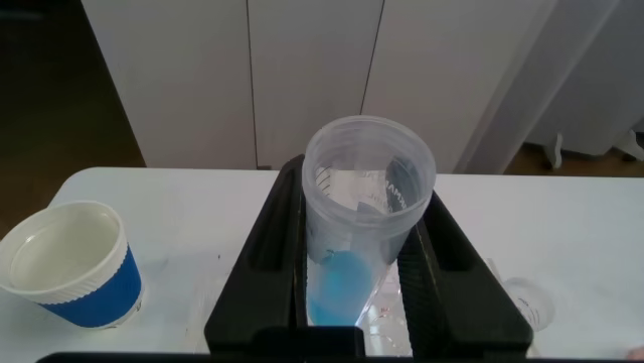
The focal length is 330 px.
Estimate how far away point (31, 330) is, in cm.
26.4
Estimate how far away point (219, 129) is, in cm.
117.1
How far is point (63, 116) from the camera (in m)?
1.62
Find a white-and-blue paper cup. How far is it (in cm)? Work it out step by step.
Location: (67, 266)
Edge pixels: (71, 203), (71, 321)
Size in the image = 321 - 203 = 118 px
Real size ≈ 8.7 cm
Distance = focal length * real size / size in the image = 330 * 8.7 / 118 = 24.3 cm
